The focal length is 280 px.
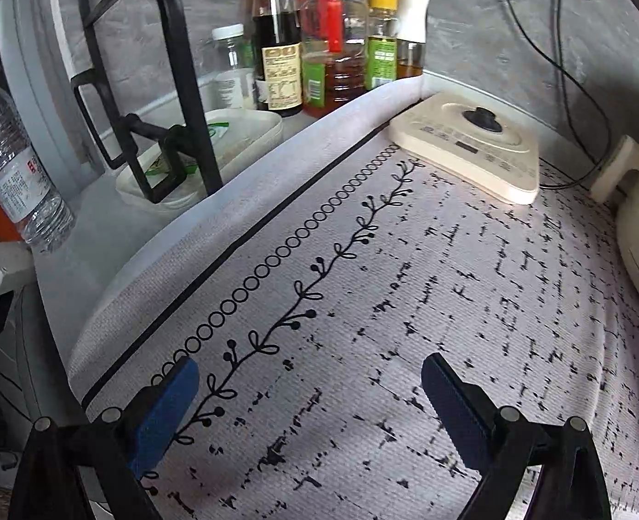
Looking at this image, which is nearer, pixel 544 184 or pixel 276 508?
pixel 276 508

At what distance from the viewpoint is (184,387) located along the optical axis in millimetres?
92

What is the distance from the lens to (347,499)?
0.100 m

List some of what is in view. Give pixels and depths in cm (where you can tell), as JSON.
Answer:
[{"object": "tray", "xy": [245, 138], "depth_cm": 26.5}, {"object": "bottle", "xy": [9, 157]}, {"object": "wrappers", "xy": [162, 167]}, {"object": "rack", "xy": [181, 74], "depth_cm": 11.4}, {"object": "patterned cloth", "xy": [401, 305], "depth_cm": 16.9}]

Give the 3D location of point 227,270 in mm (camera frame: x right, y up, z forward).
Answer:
(-62, -7, 184)

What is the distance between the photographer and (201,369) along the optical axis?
14.2 cm

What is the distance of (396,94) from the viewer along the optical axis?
0.336 m

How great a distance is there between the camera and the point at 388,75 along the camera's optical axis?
12.50 inches

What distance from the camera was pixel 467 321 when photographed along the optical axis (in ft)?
0.527

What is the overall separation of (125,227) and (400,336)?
245mm

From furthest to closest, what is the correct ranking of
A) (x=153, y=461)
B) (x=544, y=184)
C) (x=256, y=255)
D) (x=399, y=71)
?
(x=399, y=71) → (x=544, y=184) → (x=256, y=255) → (x=153, y=461)

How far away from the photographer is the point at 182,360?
3.88 inches

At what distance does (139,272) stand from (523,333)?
0.264 metres

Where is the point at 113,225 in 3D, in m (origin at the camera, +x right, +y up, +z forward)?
(-0.197, 0.036, 0.218)

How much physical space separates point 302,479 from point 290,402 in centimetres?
4.3

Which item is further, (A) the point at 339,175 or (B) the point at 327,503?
(A) the point at 339,175

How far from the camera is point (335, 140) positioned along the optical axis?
272 millimetres

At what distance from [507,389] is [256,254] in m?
0.189
